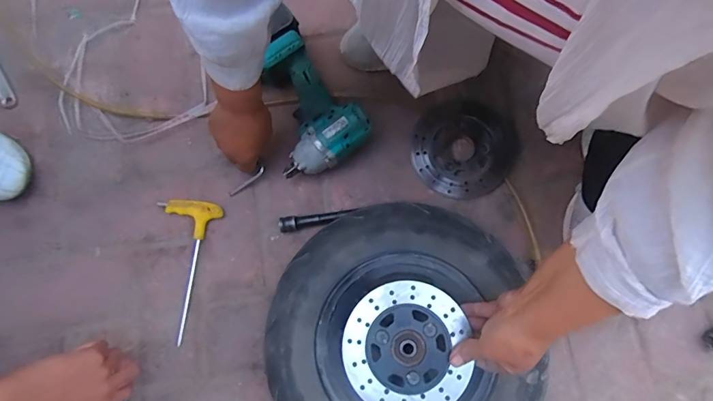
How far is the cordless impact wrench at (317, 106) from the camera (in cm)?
58.2
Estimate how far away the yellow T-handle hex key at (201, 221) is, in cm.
56.6
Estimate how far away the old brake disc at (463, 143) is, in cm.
59.2
